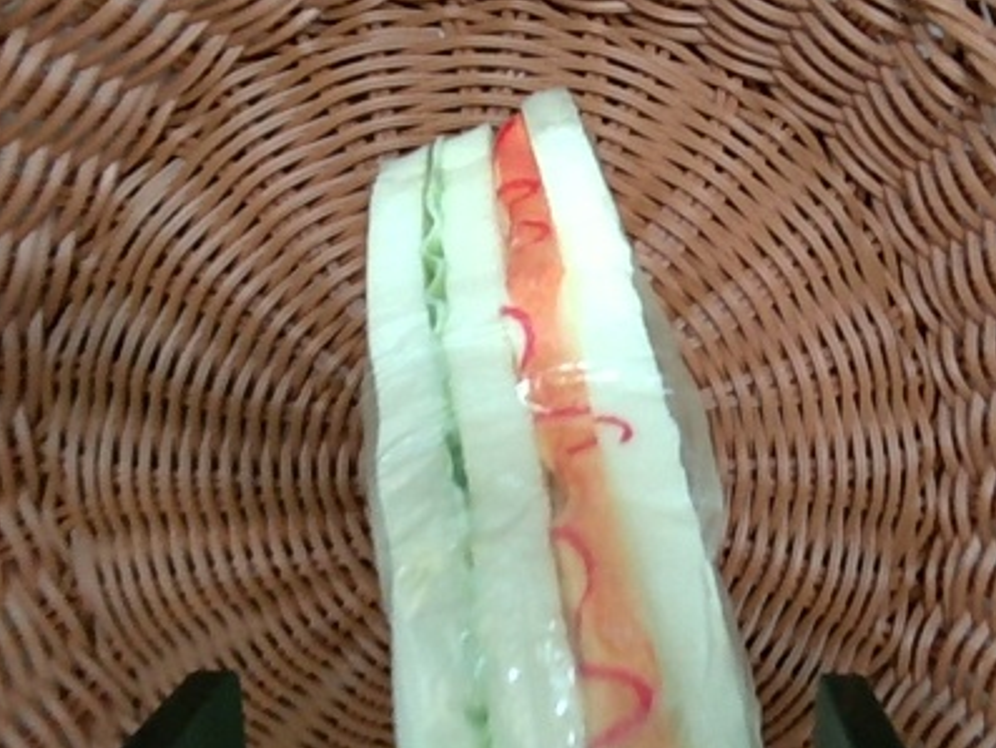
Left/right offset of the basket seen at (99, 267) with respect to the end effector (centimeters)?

Laterally, the basket seen at (99, 267) lies away from the gripper tips by 11.0 centimetres left.

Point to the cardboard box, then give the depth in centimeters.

I can't tell, because I don't see any cardboard box.

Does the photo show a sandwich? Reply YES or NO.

YES

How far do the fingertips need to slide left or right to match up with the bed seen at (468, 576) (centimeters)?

I can't see the bed here.

